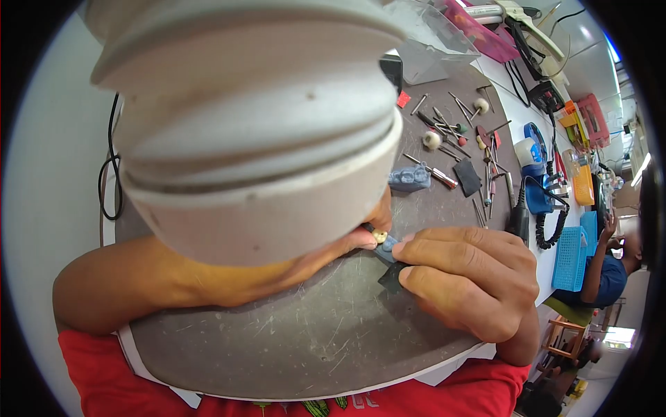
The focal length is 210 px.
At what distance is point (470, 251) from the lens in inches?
3.60

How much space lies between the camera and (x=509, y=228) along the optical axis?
0.612 ft

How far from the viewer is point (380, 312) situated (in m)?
0.162

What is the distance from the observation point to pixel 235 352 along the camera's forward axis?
137 mm

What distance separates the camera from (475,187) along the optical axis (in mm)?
186

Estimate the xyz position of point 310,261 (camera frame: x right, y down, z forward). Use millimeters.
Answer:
(-11, 25, 117)

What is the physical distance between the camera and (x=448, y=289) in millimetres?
85

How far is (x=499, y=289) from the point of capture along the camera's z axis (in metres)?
0.081

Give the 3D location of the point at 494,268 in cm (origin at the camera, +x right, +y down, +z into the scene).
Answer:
(8.5, 2.7, 8.4)

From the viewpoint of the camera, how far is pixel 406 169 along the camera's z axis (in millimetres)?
151

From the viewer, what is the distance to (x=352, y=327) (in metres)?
0.156

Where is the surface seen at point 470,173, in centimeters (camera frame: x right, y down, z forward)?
(14.8, -4.6, 18.6)
